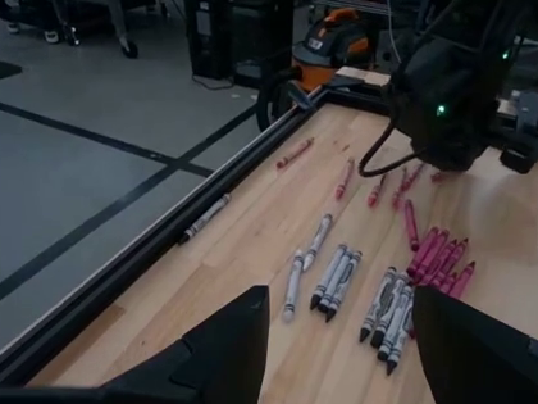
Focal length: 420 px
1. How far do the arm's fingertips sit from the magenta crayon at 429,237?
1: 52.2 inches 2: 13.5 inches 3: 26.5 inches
2
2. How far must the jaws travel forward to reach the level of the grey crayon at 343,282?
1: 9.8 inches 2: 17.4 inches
1
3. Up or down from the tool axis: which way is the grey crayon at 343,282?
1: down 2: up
1
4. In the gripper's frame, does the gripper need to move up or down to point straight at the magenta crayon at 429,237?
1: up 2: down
2
